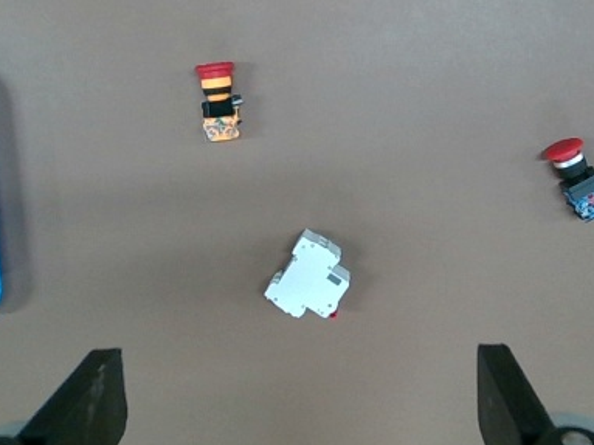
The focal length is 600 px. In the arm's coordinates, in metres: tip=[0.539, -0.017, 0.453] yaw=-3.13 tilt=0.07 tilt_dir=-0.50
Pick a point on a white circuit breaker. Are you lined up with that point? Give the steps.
White circuit breaker: pixel (314, 279)
Spot straight below the gripper: (353, 160)
Gap right in the picture ≈ -0.039 m
Gap up in the picture ≈ -0.116 m
Picture right, in the arm's axes = (cos(yaw), sin(yaw)) = (cos(-3.13), sin(-3.13)) = (-1.000, -0.012)
Picture up, in the arm's axes = (-sin(yaw), cos(yaw)) = (0.012, -1.000)
Move = gap right * picture right + gap up * picture up = -0.039 * (-1.000, -0.012) + (-0.116) * (0.012, -1.000) = (0.038, 0.116) m
New position = tip + move = (0.539, -0.017) + (0.038, 0.116) = (0.577, 0.099) m
Distance to move = sqrt(0.038^2 + 0.116^2) = 0.122 m
Lined up (within 0.02 m)? 0.122 >= 0.02, so no
